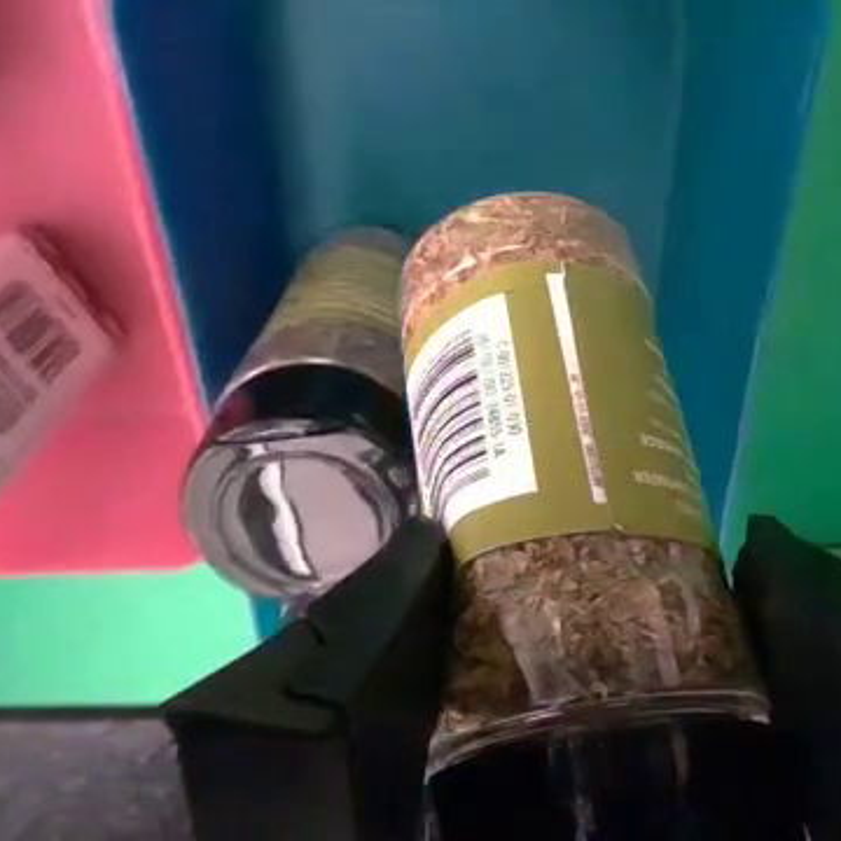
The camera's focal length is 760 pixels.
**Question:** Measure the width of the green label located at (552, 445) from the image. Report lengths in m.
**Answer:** roughly 0.038 m

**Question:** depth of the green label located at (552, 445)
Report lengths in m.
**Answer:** roughly 0.097 m

